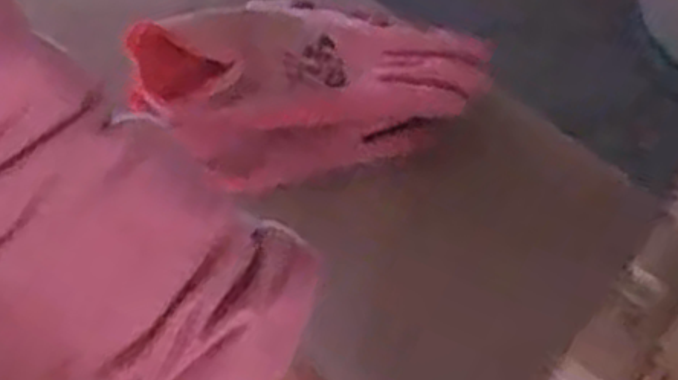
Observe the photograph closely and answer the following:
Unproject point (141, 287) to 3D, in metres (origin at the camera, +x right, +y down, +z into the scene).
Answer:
(-0.060, 0.030, 0.341)

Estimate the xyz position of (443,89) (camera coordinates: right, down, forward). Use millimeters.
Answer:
(55, -54, 603)

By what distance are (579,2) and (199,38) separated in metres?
1.287

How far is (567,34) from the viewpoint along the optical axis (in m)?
1.819

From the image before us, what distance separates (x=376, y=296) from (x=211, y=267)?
0.328 metres

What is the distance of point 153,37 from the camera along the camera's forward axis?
58.5 centimetres

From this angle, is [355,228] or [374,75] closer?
[374,75]

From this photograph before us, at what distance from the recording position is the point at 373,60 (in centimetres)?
61.0

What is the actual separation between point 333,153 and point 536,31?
132.5cm

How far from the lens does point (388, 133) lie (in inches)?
24.01

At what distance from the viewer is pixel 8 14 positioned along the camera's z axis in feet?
1.109

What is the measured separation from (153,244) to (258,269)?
0.138 feet

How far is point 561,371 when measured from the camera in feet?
1.470

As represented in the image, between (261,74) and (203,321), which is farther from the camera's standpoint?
(261,74)

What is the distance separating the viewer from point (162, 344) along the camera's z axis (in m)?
0.342

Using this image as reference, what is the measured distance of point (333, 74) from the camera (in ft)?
1.991

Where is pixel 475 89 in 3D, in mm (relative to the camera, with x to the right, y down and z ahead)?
(73, -54, 610)

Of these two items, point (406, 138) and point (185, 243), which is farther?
point (406, 138)

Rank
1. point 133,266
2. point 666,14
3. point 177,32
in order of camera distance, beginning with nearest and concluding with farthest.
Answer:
1. point 133,266
2. point 177,32
3. point 666,14

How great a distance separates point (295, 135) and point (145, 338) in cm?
26.7

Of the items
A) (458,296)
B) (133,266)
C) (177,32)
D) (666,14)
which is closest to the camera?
(133,266)

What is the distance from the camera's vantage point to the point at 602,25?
1.761 meters

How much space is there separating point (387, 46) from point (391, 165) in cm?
7.7
